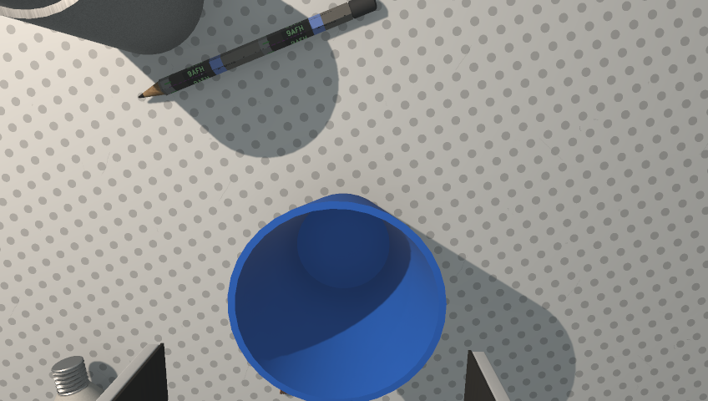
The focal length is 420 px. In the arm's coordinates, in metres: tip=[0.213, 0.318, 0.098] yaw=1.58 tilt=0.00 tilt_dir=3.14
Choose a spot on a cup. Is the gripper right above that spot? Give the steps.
Cup: at (336, 301)
Going straight down, the gripper lands at: (337, 239)
Error right in the image ≈ 0.002 m
Error up in the image ≈ -0.033 m
Image right, in the arm's axes = (cos(yaw), sin(yaw)) = (cos(1.58), sin(1.58)) = (-0.009, 1.000)
Image up, in the arm's axes = (-sin(yaw), cos(yaw)) = (-1.000, -0.009)
Move = error right · image right + error up · image up = 0.002 · (-0.009, 1.000) + (-0.033) · (-1.000, -0.009) = (0.033, 0.002) m
Target = tip + move = (0.213, 0.318) + (0.033, 0.002) = (0.246, 0.320) m
Distance to move = √(0.033² + 0.002²) = 0.033 m
Lined up (within 0.02 m)? 0.033 ≥ 0.02, so no
